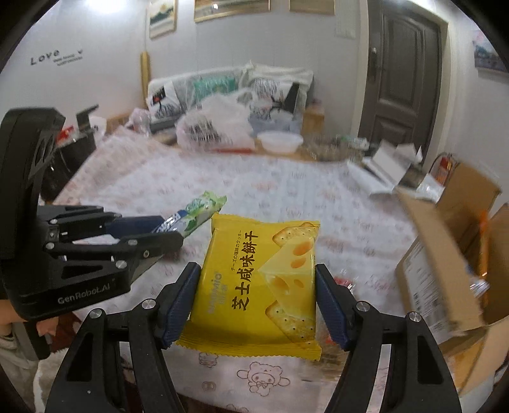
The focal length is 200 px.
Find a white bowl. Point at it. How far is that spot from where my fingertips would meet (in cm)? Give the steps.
Where the fingertips would meet: at (255, 270), depth ~ 12.9 cm
White bowl: at (280, 141), depth ~ 57.4 cm
Forward = object depth - fingertip depth = 57.4 - 12.9 = 44.5 cm
Right of the fingertips ~ 8.1 cm
Down from the fingertips ~ -26.8 cm
Distance = sqrt(forward**2 + right**2 + down**2) = sqrt(44.5**2 + 8.1**2 + (-26.8)**2) = 52.6 cm
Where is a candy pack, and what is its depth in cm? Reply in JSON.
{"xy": [199, 211], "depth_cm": 17.6}
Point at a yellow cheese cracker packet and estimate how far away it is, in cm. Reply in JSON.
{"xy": [259, 283], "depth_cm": 10.4}
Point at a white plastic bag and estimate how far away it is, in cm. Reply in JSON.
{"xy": [216, 127], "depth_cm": 46.8}
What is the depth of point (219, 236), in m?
0.13
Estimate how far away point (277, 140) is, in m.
0.58
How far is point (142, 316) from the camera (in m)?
0.06
